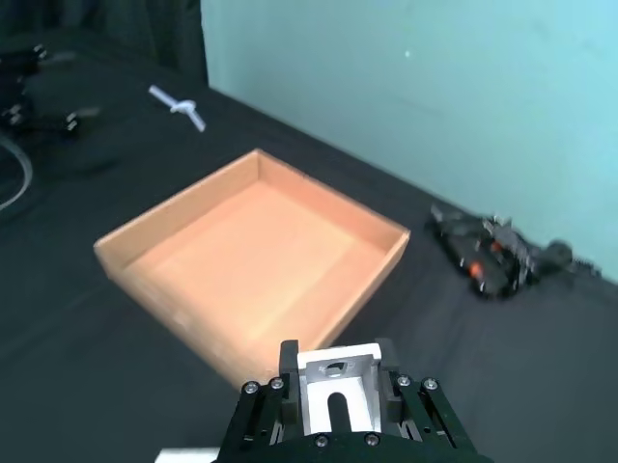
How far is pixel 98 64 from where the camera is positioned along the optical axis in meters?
0.643

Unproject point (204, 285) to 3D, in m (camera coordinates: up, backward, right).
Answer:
(-0.049, -0.348, -0.095)

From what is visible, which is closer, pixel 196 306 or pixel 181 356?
pixel 181 356

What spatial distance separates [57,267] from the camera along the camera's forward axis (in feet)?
1.143

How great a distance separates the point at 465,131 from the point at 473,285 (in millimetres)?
428

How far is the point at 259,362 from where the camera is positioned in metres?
0.304

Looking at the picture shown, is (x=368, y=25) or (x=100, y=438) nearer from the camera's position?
(x=100, y=438)

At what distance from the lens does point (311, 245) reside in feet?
1.307

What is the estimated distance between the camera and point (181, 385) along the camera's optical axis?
28.7 centimetres

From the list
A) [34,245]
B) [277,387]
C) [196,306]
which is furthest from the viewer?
[34,245]

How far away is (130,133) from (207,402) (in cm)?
38.4

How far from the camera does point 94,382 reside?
28.2cm

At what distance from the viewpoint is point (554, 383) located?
12.53 inches

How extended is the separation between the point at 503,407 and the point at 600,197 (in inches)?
20.49

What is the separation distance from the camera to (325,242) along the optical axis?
1.322 ft

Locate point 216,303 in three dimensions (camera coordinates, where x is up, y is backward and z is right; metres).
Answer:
(-0.063, -0.338, -0.081)

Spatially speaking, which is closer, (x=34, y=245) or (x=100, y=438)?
(x=100, y=438)

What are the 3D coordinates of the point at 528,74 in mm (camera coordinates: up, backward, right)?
(253, -603, 353)

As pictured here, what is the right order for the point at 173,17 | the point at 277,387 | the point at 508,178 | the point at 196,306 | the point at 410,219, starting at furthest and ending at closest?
the point at 173,17
the point at 508,178
the point at 410,219
the point at 196,306
the point at 277,387

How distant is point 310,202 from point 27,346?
288 mm

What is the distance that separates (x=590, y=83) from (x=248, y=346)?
0.621 m

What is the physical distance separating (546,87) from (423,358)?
0.519 metres

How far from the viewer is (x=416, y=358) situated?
322 mm
